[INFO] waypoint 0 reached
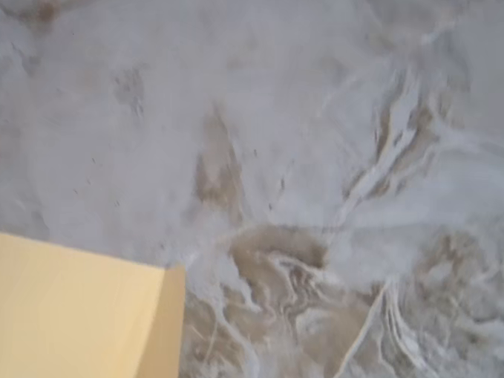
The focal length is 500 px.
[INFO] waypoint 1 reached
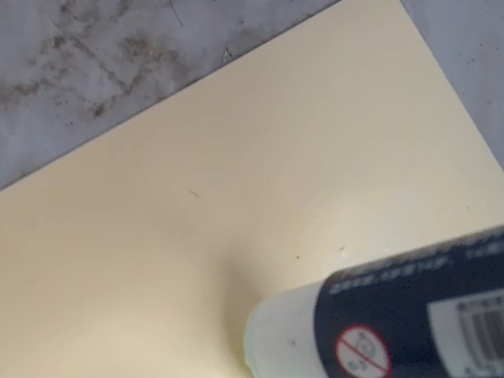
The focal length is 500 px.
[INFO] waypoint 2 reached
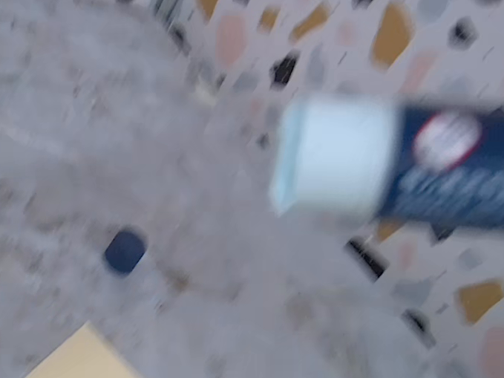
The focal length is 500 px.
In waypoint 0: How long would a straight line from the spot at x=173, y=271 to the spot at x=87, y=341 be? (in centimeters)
5.1
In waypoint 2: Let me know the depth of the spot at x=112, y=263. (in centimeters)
35.8
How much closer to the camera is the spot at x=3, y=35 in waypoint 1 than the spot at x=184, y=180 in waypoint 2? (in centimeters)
38.5
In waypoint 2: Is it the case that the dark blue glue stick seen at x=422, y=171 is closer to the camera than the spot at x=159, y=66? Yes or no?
yes
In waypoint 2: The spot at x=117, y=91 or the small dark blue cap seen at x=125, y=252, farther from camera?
spot at x=117, y=91
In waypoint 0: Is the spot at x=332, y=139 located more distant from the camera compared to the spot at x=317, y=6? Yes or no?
no
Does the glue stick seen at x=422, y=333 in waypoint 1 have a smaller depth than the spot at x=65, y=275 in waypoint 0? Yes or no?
yes
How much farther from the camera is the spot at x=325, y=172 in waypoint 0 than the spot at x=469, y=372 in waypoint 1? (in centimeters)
19.2
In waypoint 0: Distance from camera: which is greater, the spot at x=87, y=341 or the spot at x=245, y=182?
spot at x=245, y=182
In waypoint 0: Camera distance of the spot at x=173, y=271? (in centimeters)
23.1
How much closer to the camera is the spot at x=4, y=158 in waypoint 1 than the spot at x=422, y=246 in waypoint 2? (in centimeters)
54.7
